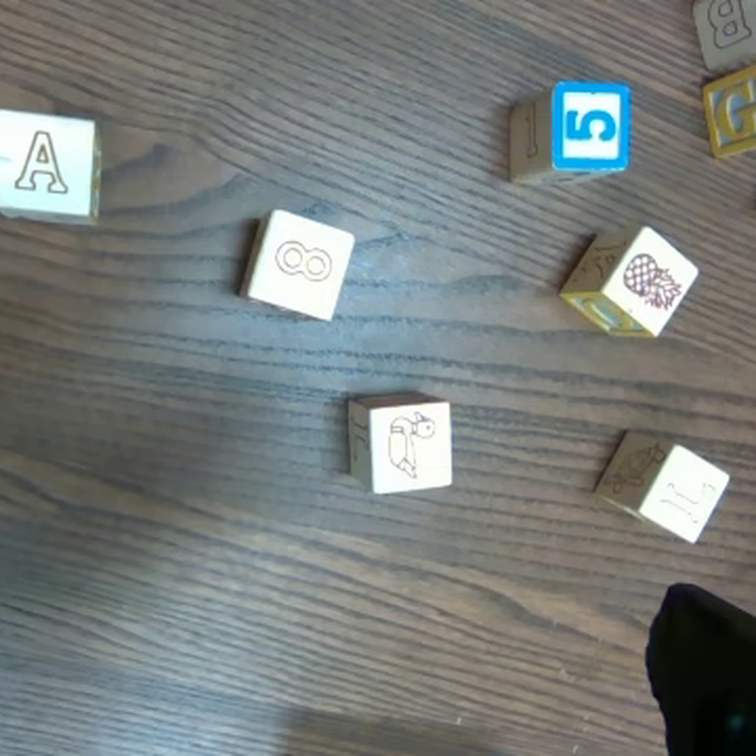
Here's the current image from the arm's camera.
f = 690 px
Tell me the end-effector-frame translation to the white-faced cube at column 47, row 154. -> 0.074 m left; 0.043 m up; 0.147 m forward.
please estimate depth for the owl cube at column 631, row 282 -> ~0.250 m.
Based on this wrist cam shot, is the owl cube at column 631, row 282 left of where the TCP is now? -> No.
